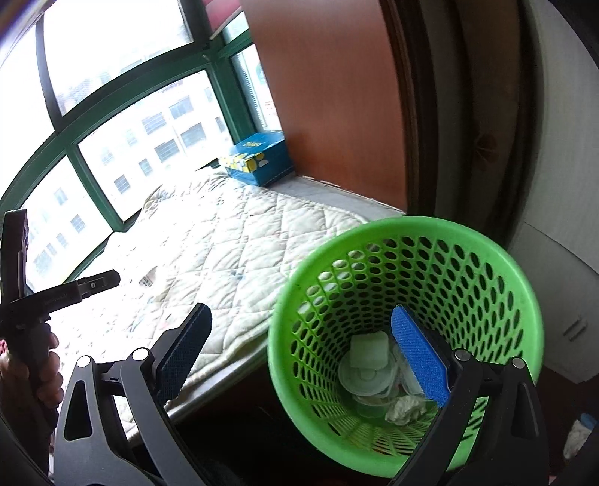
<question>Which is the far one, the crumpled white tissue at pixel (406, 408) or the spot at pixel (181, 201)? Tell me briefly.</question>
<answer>Farther: the spot at pixel (181, 201)</answer>
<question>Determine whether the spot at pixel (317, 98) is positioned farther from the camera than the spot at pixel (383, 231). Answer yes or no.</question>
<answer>yes</answer>
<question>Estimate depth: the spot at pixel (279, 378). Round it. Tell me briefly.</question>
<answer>About 16 centimetres.</answer>
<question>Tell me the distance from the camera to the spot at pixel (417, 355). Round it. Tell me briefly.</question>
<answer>About 8 centimetres.</answer>
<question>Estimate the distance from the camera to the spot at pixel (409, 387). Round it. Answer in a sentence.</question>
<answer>Its depth is about 27 centimetres.</answer>
